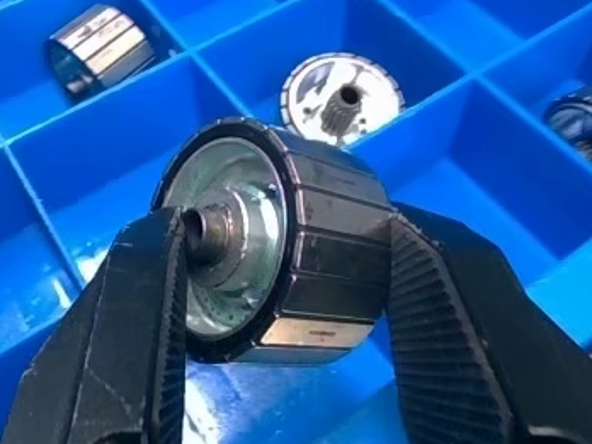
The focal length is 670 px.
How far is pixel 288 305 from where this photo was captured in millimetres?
91

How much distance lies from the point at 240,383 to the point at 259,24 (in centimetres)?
10.1

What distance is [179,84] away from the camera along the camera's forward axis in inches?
7.46

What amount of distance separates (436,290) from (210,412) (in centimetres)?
10.6

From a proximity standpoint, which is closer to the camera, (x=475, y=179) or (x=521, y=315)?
(x=521, y=315)

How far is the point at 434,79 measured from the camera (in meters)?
0.198

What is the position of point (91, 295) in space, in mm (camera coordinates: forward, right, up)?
(74, -23, -8)

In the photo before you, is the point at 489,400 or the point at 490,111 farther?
the point at 490,111

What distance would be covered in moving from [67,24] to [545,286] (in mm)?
147

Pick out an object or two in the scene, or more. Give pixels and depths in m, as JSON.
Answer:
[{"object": "roller", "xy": [274, 235], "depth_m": 0.096}]

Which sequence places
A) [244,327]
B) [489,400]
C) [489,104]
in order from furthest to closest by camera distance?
[489,104], [244,327], [489,400]

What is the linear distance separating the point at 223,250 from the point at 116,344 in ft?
0.104

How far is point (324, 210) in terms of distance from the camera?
0.093 metres

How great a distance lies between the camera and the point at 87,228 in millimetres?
193

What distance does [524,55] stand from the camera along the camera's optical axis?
0.629 ft

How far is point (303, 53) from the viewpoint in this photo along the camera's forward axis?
0.712 ft

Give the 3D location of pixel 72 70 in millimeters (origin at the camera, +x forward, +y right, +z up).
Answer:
(195, -67, 45)

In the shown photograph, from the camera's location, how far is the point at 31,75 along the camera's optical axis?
213mm
